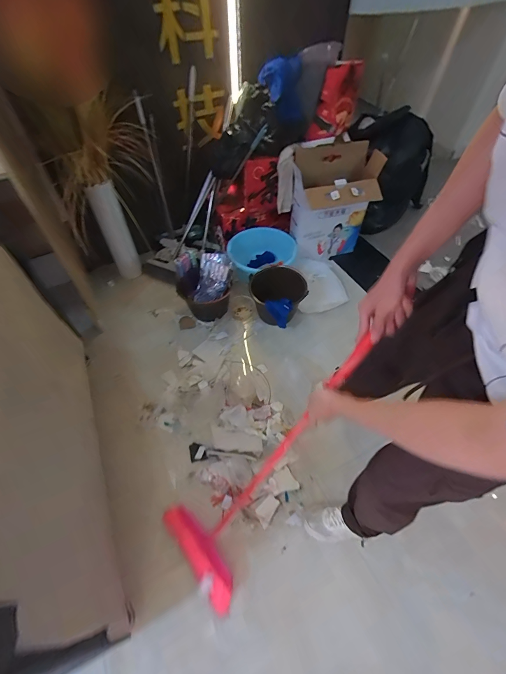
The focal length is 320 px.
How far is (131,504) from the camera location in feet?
3.567

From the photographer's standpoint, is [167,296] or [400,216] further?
[400,216]

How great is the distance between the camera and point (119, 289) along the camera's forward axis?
5.873ft

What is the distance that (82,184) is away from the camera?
1.338 metres

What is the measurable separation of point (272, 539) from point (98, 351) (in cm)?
119.3

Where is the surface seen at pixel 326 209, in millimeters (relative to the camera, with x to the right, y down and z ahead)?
(374, -651, 1639)

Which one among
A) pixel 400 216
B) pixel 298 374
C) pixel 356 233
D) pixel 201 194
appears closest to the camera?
pixel 298 374

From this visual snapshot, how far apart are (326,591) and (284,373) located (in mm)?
767

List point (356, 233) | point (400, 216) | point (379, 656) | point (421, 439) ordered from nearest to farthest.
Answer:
point (421, 439) < point (379, 656) < point (356, 233) < point (400, 216)

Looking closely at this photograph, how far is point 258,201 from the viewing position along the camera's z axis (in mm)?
1669

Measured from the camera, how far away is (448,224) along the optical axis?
17.46 inches

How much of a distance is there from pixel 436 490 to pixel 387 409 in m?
0.206

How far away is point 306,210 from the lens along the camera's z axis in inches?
64.29

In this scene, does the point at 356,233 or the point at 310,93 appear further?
the point at 356,233

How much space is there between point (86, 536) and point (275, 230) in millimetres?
1645

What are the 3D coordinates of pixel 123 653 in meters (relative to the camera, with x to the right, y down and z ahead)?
(-0.361, 0.880, 0.890)

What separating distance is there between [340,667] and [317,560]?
0.260 metres

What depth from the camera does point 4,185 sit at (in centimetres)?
107.0

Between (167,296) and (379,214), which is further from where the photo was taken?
(379,214)

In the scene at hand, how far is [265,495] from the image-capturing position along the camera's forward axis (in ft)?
3.686

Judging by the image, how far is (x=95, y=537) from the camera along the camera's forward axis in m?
0.731

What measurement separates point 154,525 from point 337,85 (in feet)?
6.490

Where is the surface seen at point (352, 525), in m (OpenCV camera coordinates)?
(0.319, 0.604, 1.028)
